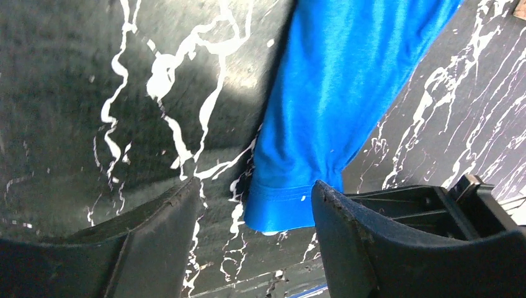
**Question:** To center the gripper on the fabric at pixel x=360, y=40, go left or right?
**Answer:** right

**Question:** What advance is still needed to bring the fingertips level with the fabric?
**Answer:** 6.5 cm

